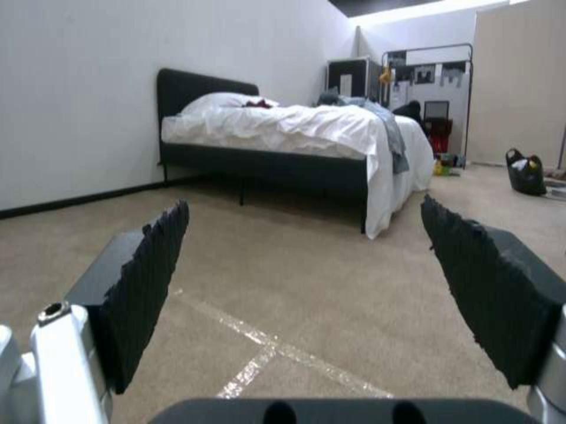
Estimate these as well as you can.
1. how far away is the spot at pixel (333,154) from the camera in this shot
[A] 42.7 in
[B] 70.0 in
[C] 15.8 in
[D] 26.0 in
B
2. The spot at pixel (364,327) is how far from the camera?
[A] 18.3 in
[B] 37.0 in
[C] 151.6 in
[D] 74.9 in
B
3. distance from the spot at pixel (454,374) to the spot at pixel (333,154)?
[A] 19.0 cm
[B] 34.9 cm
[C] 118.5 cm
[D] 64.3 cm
C
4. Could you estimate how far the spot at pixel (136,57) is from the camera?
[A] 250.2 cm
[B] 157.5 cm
A
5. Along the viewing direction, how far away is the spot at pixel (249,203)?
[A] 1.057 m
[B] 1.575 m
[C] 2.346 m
C
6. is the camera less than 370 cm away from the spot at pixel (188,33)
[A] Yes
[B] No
A
